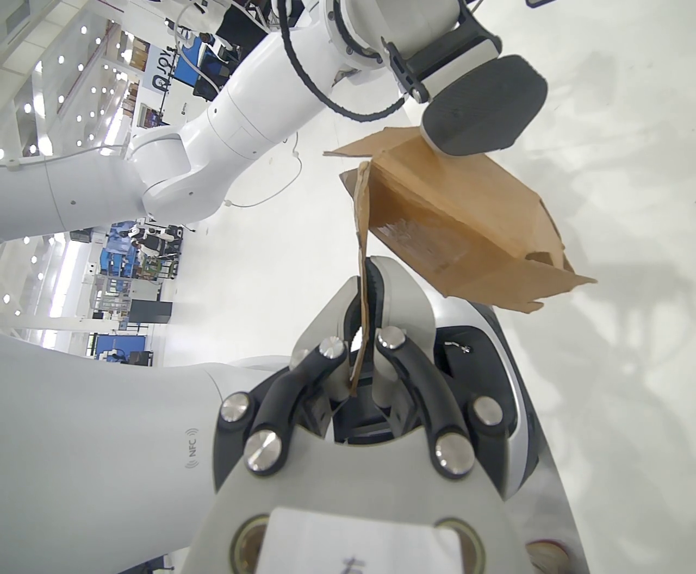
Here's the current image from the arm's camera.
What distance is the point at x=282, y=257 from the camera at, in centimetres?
Approximately 216cm.

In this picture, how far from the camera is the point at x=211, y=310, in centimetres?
Approximately 314cm.

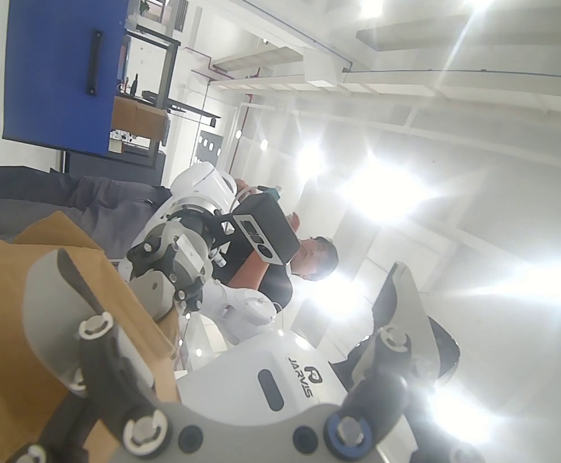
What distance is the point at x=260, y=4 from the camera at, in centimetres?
Approximately 502cm.

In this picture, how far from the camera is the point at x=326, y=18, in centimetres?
Approximately 539cm.

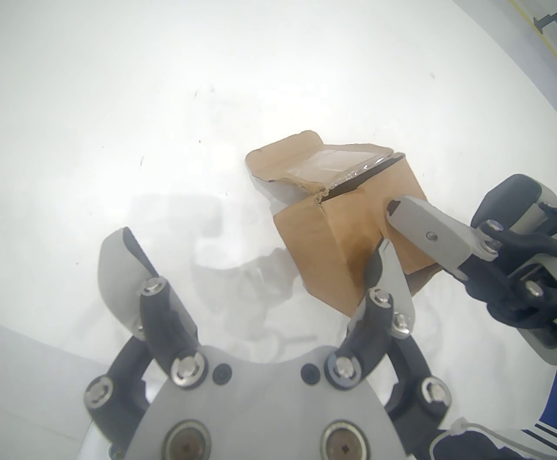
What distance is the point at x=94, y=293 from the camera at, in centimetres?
Approximately 16cm.

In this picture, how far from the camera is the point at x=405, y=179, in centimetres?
Approximately 14cm.

